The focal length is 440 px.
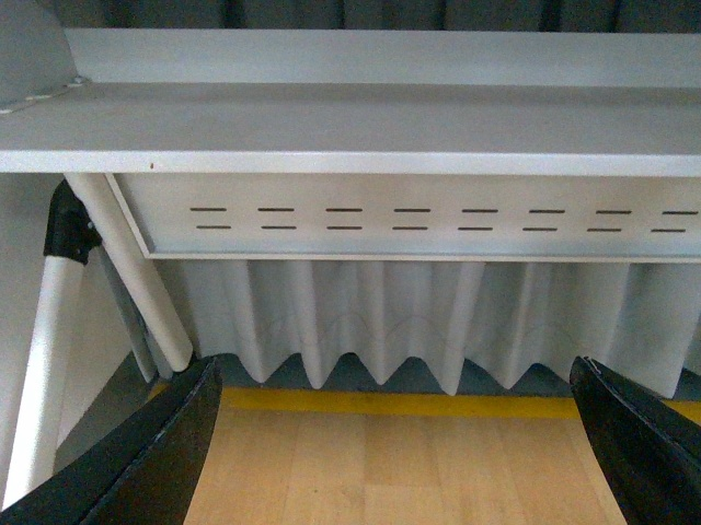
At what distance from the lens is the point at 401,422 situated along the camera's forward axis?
2.488 ft

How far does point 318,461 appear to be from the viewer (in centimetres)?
70.1

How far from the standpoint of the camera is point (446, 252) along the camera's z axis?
1.996 feet

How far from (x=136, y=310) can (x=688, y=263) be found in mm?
847

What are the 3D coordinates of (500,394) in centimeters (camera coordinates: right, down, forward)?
(27.9, 23.4, 81.1)

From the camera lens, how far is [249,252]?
1.930 feet

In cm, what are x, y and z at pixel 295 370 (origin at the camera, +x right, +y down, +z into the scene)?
(-10.3, 19.1, 82.3)

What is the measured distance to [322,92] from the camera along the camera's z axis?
0.531 m

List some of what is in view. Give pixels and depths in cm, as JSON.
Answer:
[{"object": "white post", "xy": [44, 373], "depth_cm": 45.7}, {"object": "black clamp", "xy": [71, 224], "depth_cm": 50.5}]

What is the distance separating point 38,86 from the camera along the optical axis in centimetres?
46.3

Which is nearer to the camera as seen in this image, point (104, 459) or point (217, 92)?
point (104, 459)

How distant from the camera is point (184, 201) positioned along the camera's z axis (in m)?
0.515

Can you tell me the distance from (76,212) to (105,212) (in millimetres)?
31

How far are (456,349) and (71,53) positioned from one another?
66.7 cm

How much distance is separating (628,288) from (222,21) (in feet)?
2.281

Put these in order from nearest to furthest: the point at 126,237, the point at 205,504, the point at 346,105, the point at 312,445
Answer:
the point at 346,105 → the point at 126,237 → the point at 205,504 → the point at 312,445

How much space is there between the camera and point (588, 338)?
69.3 cm

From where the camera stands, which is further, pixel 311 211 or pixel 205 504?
pixel 205 504
